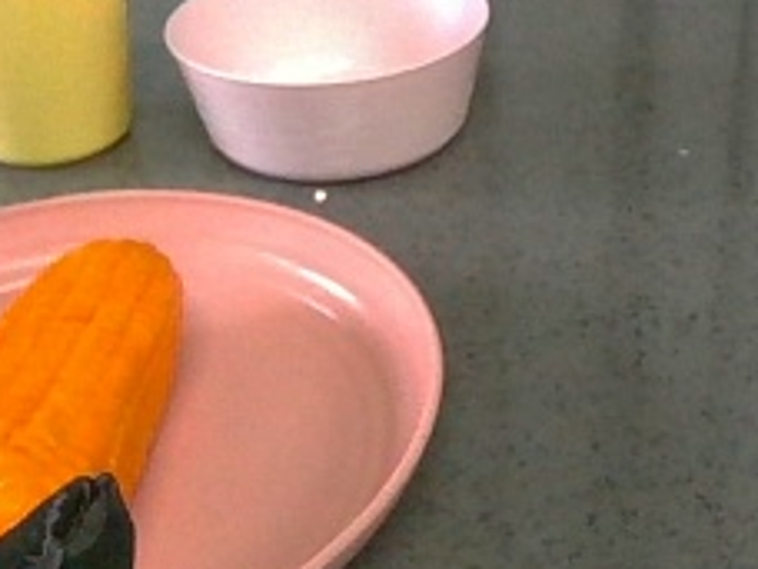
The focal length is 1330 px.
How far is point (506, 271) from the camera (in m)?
0.43
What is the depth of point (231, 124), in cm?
47.7
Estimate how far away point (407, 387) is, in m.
0.35
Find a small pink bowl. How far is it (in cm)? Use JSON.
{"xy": [297, 41], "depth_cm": 55.9}
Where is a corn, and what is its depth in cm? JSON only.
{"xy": [61, 397], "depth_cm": 30.0}
